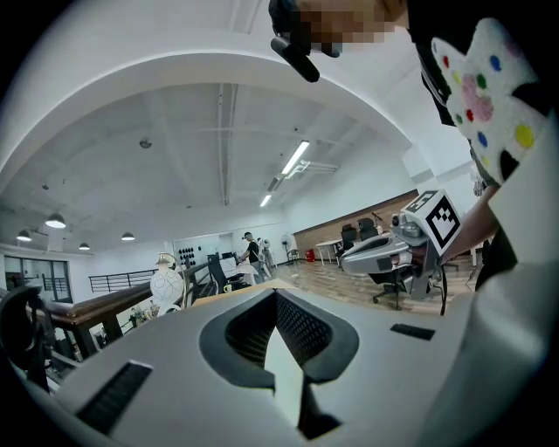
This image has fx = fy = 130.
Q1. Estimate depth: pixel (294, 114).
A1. About 217 centimetres.

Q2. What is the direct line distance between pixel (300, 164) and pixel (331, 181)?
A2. About 135 centimetres.

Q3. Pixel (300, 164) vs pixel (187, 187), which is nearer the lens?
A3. Pixel (300, 164).

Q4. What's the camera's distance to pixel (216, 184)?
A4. About 416 centimetres.

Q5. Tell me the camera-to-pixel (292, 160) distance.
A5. About 290 centimetres.

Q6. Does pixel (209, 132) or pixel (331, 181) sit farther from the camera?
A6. Pixel (331, 181).

